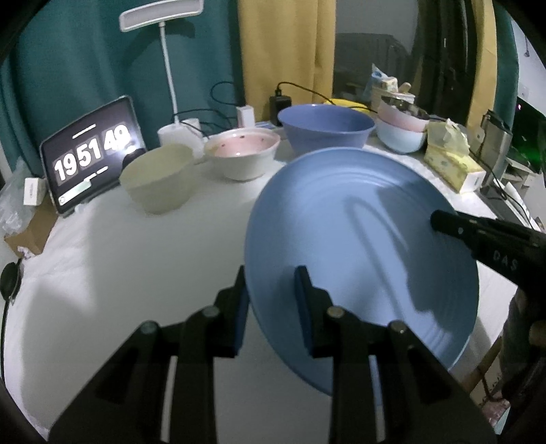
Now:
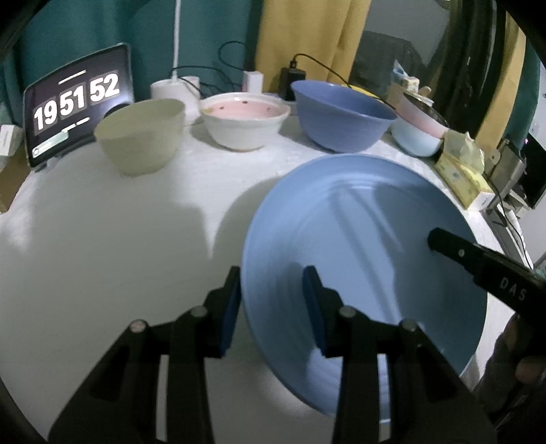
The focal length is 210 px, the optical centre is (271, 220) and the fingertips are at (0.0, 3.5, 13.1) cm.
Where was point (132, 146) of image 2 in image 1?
[154, 191]
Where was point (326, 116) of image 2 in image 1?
[309, 139]
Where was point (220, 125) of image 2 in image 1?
[225, 162]
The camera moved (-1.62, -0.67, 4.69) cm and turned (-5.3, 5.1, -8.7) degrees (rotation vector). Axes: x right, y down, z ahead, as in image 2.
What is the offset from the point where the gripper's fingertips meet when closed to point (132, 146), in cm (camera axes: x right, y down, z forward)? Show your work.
In image 1: (154, 191)
Lens distortion: too large to triangulate
Depth by eye ≈ 17.0 cm
Right of the camera ≈ -14.2 cm
Down from the camera ≈ -7.5 cm
From the fingertips = (right, down, depth) - fingertips = (-14.2, -7.5, 17.0) - (0.0, 3.5, 13.1) = (-14.2, -11.0, 3.9) cm
Between the fingers? no
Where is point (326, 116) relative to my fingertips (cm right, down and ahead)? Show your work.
In image 1: (309, 139)
Lens distortion: too large to triangulate
Depth by eye ≈ 22.9 cm
Right of the camera ≈ 6.8 cm
Down from the camera ≈ -12.7 cm
From the fingertips = (right, down, depth) - fingertips = (6.8, -12.7, 22.9) - (0.0, 3.5, 13.1) = (6.8, -16.2, 9.8) cm
Between the fingers? no
